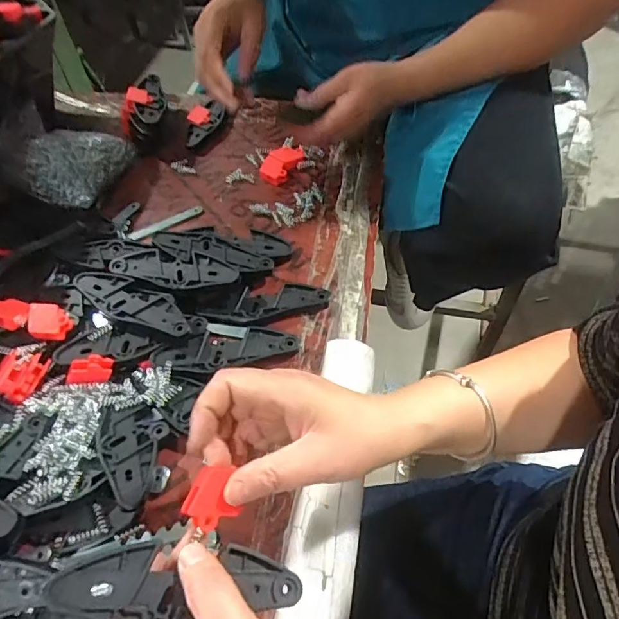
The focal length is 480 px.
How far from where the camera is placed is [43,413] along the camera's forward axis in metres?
0.377

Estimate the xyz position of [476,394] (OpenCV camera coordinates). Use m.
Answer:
(0.111, 0.057, 0.322)

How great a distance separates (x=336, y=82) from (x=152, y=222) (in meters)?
0.252

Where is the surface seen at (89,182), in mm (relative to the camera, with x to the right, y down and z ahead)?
(-252, -146, 555)

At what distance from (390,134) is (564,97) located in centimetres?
28.1

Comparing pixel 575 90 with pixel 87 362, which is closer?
pixel 87 362

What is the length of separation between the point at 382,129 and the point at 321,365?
0.311m

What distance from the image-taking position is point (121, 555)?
249mm

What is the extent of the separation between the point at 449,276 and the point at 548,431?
0.685 feet

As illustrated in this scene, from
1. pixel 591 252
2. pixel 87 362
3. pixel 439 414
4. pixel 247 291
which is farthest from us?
pixel 591 252

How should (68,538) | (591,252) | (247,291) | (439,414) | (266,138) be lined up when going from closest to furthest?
(439,414) < (68,538) < (247,291) < (266,138) < (591,252)

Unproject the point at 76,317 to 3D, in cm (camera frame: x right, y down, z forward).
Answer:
(-20.9, 0.7, 43.4)

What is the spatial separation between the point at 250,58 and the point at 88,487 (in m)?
0.447

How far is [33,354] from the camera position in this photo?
0.404 meters

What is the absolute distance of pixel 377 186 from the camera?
1.892ft

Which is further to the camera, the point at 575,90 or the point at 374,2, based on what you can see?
the point at 575,90

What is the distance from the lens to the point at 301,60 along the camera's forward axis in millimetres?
671

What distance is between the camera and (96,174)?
0.566 meters

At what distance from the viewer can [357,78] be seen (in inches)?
18.91

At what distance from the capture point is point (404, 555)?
0.453 meters

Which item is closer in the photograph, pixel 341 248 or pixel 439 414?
pixel 439 414

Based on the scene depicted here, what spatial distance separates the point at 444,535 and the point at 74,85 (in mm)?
1225

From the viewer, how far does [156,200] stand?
58.0cm
